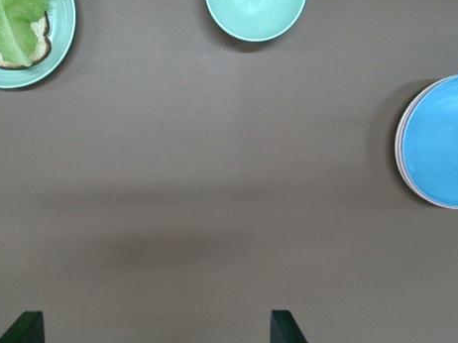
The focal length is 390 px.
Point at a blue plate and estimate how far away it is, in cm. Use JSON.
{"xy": [447, 149], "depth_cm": 58.2}
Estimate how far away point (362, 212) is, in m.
0.60
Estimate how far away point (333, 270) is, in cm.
61.8
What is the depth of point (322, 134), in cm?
58.1
